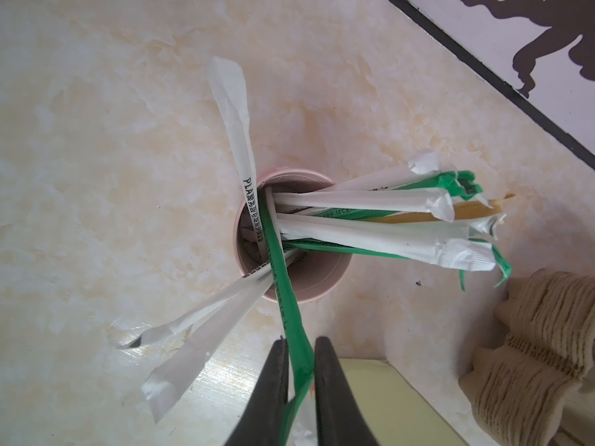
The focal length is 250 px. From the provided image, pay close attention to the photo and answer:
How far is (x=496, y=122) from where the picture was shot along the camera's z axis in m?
0.359

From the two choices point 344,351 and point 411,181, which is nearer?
point 411,181

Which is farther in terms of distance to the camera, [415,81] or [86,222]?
[415,81]

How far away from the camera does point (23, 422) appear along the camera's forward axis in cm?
25.1

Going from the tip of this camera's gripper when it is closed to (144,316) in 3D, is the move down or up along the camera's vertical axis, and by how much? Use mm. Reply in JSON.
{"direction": "down", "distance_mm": 45}

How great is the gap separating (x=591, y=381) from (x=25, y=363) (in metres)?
0.568

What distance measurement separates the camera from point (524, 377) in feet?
0.923

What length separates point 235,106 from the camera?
0.328 feet

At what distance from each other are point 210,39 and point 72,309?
0.988 ft

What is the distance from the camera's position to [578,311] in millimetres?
269

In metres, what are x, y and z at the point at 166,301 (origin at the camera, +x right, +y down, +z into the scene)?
(-0.142, 0.079, 0.273)

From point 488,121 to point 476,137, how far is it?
0.101 ft

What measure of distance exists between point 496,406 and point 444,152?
0.960 feet

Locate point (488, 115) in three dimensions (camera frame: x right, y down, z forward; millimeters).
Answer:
(279, -147, 356)

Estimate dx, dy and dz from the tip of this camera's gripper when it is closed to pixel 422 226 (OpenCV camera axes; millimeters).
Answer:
(70, -45, 43)

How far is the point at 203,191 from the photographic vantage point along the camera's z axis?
0.906 ft

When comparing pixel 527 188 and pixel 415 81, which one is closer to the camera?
pixel 415 81

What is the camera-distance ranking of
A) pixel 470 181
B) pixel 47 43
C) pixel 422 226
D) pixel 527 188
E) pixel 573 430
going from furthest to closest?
pixel 527 188 → pixel 573 430 → pixel 47 43 → pixel 422 226 → pixel 470 181

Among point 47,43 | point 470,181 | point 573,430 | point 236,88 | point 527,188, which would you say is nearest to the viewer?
point 236,88

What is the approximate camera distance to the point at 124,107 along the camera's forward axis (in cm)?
25.5

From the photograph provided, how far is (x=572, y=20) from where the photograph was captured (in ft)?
0.950

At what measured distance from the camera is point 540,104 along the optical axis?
39.4cm

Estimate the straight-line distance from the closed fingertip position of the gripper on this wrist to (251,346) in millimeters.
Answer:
224

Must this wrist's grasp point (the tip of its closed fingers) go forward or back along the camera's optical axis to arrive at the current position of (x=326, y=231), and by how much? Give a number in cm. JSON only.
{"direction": "forward", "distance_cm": 8.7}

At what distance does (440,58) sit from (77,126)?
1.457 ft

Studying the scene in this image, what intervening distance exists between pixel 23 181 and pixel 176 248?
0.150 meters

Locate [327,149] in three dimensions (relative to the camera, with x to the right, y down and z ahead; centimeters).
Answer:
(3.7, -8.5, 30.5)
